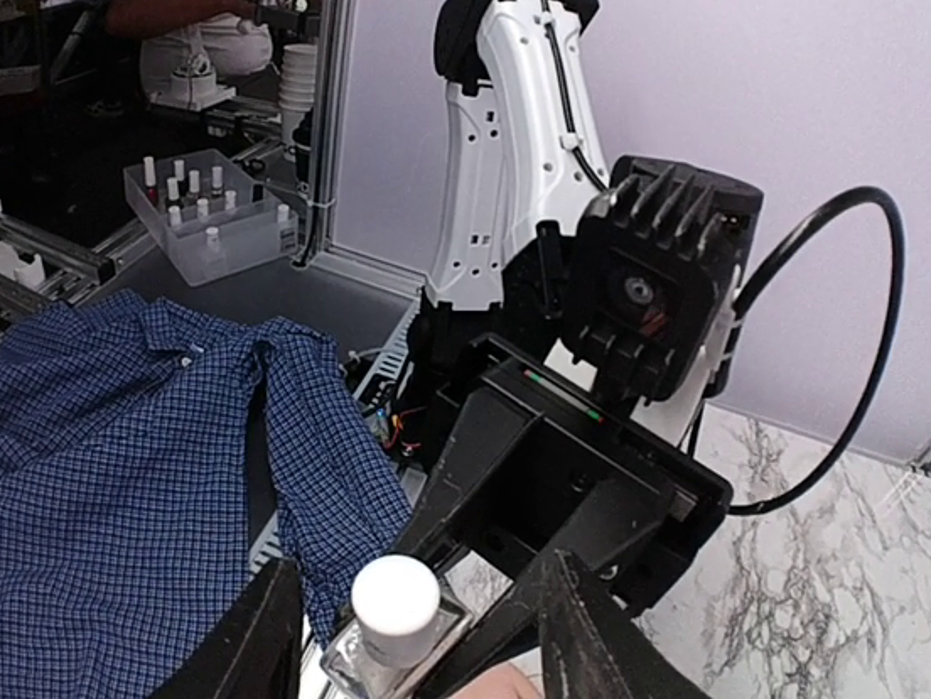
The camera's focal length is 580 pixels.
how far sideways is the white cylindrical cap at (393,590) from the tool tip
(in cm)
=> 0.5 centimetres left.
